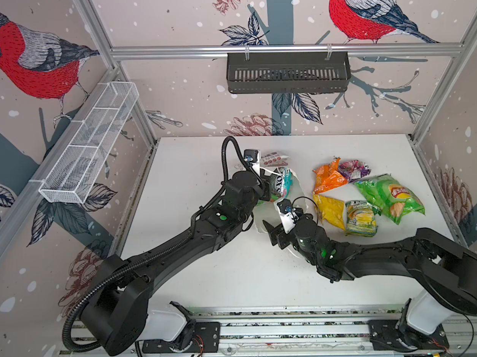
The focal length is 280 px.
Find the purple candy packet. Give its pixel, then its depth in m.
(347, 167), 1.036 m
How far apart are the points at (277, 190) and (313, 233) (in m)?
0.341
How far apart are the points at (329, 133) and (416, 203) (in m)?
0.481
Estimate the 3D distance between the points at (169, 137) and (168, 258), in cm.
85.7
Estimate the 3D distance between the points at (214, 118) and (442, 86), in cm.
90.7
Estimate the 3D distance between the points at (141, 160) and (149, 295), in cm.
90.4
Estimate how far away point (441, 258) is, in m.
0.514
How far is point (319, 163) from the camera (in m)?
1.133
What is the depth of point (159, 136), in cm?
125.0
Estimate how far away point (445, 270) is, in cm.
48.3
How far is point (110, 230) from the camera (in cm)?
96.8
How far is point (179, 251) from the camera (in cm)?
50.1
